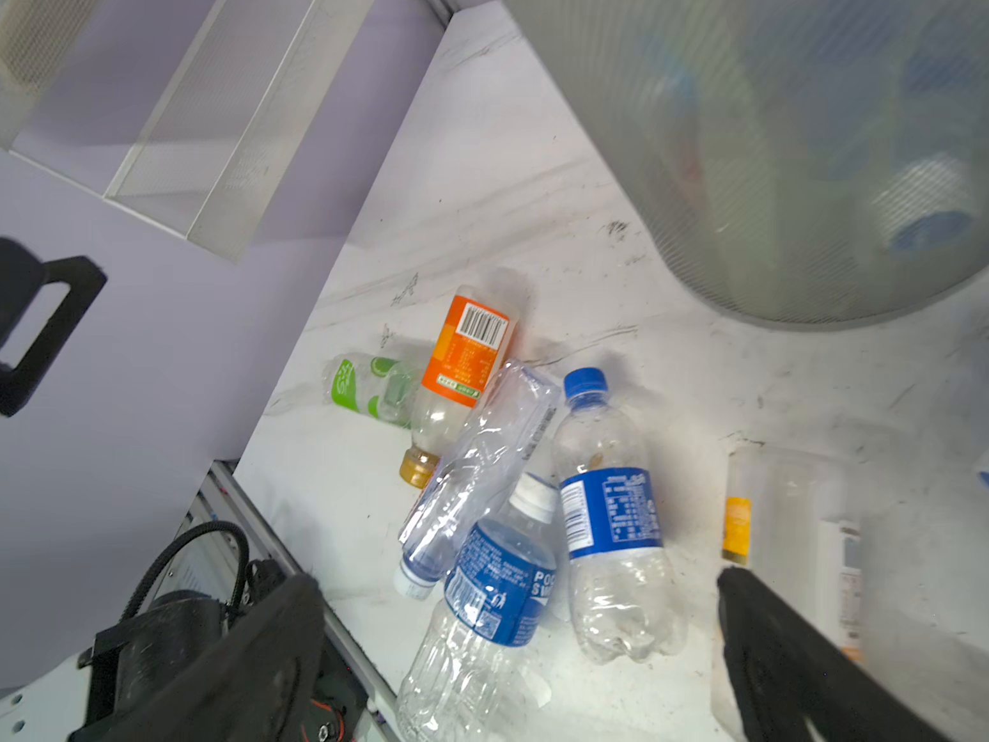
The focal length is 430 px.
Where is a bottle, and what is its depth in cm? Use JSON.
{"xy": [625, 602], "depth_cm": 22.3}
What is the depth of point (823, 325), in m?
0.258
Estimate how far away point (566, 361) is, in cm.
35.4
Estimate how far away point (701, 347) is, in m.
0.301
